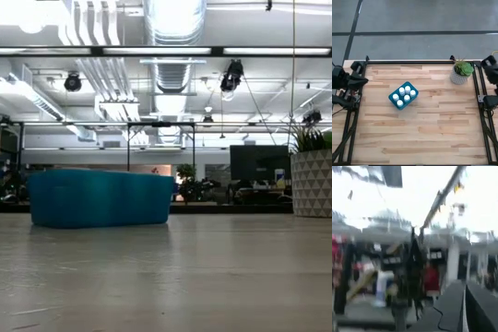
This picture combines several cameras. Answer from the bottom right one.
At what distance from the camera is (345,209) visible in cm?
421.5

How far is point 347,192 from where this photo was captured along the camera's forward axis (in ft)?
12.821

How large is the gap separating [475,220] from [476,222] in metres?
0.038

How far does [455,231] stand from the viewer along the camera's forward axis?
3.870 meters

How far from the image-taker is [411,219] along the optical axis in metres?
4.153

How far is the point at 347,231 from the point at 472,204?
2433mm

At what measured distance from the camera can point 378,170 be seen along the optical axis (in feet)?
11.408

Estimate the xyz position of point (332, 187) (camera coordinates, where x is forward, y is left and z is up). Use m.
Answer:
(3.856, 1.387, 1.064)

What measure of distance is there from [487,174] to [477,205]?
2.309 feet

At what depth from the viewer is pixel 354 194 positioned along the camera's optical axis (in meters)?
3.919

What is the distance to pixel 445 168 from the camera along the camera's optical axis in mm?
3223

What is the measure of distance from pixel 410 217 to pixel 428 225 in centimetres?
41.9

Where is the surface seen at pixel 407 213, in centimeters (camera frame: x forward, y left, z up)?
(415.6, 12.7, 68.4)

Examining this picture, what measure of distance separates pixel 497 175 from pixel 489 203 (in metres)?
0.670

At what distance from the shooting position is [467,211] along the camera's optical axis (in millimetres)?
3764

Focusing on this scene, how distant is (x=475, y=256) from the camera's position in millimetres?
3792

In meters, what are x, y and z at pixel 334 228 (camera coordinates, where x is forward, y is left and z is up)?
(4.316, 1.520, 0.392)
